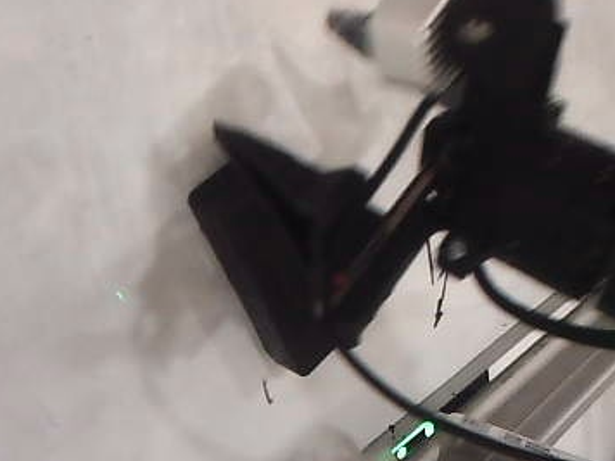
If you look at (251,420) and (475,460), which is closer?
(251,420)

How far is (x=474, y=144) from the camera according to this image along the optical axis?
0.266 meters

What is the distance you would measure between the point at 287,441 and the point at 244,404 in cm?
4.8

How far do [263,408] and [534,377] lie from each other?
0.728 feet

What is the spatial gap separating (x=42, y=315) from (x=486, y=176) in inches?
7.71

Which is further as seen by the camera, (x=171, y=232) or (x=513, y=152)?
(x=171, y=232)

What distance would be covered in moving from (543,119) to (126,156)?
0.583 feet

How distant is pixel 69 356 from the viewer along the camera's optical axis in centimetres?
35.9

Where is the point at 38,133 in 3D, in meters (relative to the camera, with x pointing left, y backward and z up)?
(0.105, -0.319, 0.038)

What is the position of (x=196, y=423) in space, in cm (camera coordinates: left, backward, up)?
(5.6, -41.8, -9.9)

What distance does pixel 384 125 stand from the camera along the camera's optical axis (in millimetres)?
436

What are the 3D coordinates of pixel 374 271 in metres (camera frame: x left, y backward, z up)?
(-0.025, -0.294, -0.016)

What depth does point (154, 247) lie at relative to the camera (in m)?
0.369

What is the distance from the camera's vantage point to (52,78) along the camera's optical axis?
31.5 cm

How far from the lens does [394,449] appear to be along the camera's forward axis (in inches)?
21.12

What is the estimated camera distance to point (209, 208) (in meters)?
0.361

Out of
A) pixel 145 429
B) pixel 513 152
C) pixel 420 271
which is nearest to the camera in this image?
pixel 513 152

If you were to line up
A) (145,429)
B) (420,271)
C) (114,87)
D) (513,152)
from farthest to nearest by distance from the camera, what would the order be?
(420,271)
(145,429)
(114,87)
(513,152)

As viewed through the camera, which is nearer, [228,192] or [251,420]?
[228,192]

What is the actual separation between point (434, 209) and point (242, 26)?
0.450 feet

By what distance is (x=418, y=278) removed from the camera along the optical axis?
0.499 m

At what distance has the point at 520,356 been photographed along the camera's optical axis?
1.911ft

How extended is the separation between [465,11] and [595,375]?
0.409 m
